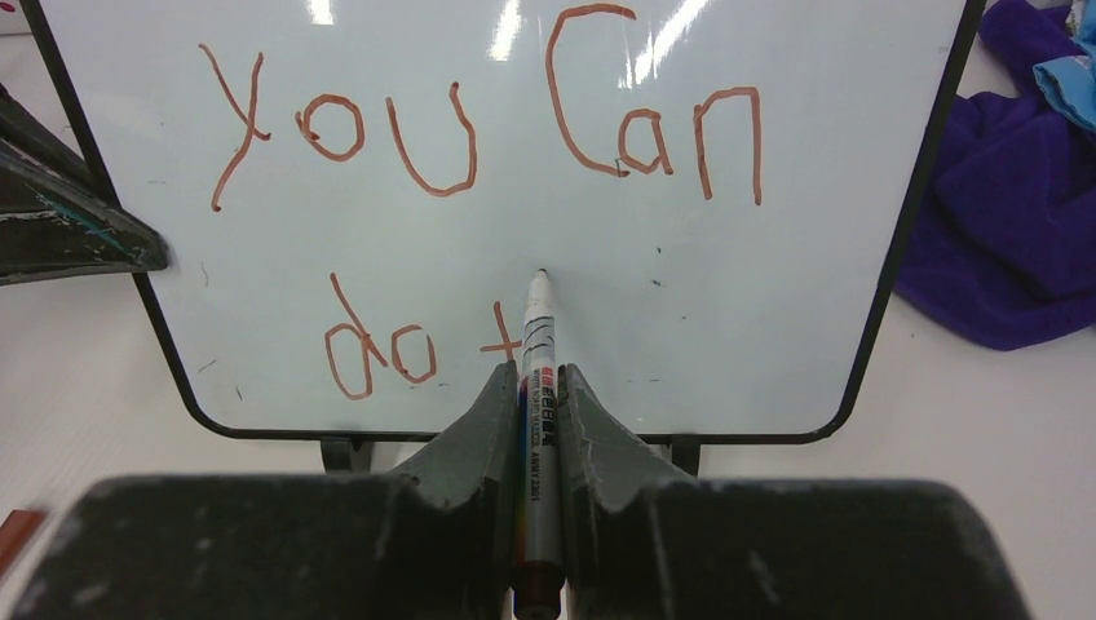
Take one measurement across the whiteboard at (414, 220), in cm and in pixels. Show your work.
Real span ≈ 27.8 cm
Endpoints: (144, 220), (897, 220)
Apparent span = 897 − 144 = 753 px
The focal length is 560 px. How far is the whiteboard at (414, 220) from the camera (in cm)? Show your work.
Distance from the camera = focal length × real span ÷ apparent span = 560 × 27.8 ÷ 753 = 20.7 cm
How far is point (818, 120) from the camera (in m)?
0.18
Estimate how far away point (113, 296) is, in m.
0.31
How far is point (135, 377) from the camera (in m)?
0.29
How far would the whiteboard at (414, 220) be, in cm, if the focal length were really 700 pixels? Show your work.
Distance from the camera = focal length × real span ÷ apparent span = 700 × 27.8 ÷ 753 = 25.8 cm
